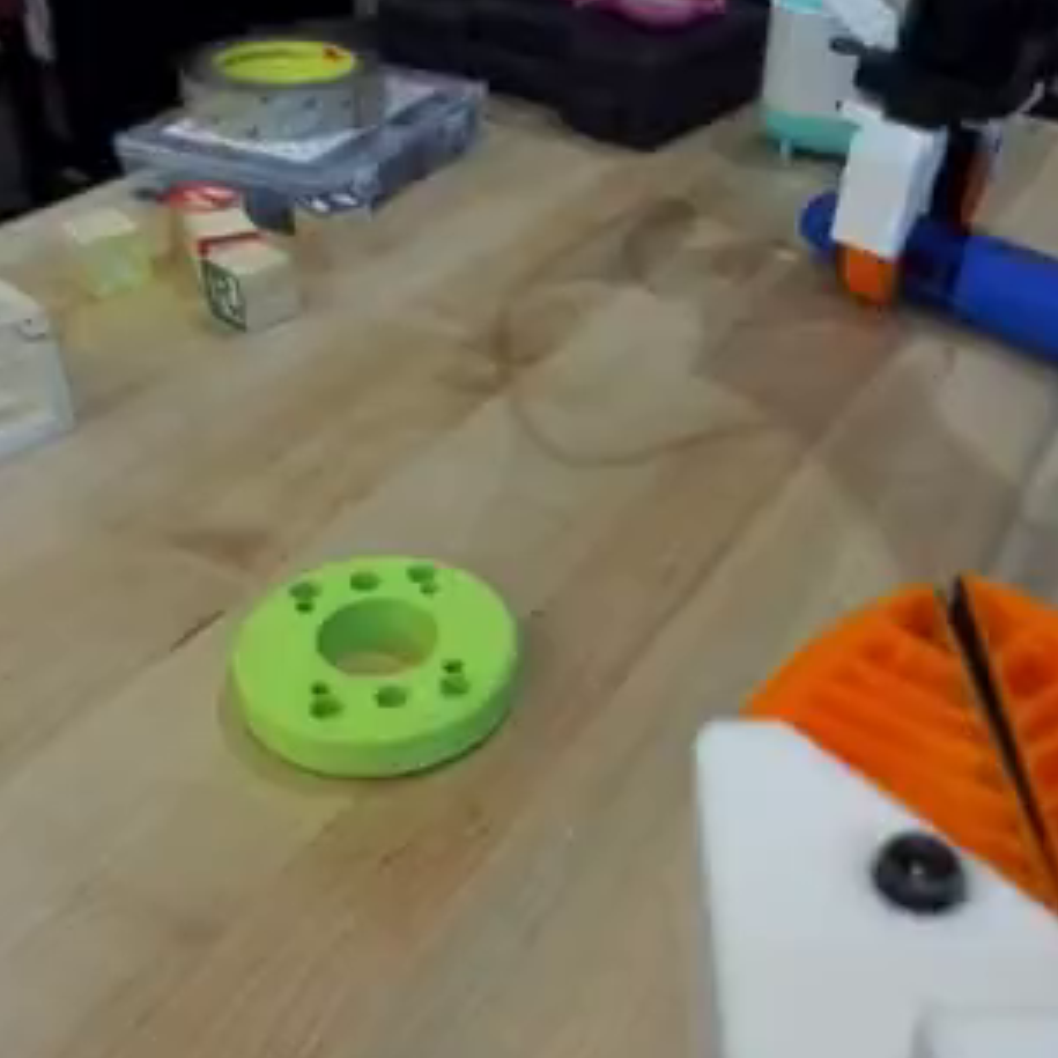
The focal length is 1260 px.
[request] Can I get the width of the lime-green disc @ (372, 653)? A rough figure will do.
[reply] ~8 centimetres.
